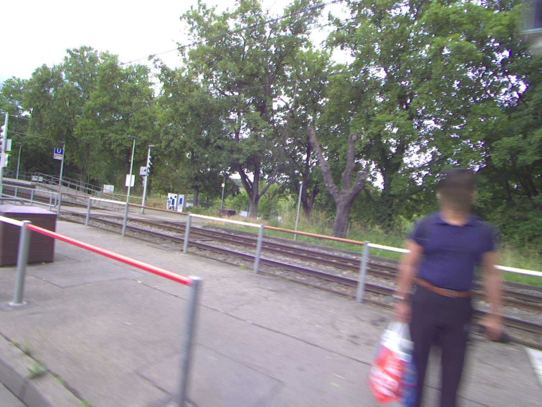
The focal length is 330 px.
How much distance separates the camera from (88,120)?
30378 mm

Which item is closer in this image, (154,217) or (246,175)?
(154,217)

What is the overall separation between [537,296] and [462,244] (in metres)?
8.84

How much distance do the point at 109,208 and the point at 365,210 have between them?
56.2 feet

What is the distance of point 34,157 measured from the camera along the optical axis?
4572cm

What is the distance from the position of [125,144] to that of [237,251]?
2078 cm

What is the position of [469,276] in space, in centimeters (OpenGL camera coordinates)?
(125, -44, -210)

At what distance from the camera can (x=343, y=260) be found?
1175cm

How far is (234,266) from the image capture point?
7.99 m

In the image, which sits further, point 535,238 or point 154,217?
point 154,217

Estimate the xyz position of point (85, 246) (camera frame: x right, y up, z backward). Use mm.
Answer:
(-4061, -909, -7294)

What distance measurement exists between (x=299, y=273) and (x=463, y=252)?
21.6ft

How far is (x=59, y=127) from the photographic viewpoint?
36518mm

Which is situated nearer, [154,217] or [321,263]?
[321,263]

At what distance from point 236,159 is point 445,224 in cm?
1804

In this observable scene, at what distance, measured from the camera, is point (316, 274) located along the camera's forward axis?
27.3ft

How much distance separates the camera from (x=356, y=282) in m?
7.72

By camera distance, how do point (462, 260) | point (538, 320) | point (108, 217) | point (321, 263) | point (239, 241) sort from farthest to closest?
1. point (108, 217)
2. point (239, 241)
3. point (321, 263)
4. point (538, 320)
5. point (462, 260)

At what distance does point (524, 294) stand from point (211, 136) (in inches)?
668

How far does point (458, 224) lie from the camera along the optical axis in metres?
2.22

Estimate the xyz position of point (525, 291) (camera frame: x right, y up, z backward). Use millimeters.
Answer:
(7083, -2356, -9278)

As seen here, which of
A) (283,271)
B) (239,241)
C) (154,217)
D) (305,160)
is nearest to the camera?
(283,271)

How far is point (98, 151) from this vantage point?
97.1ft
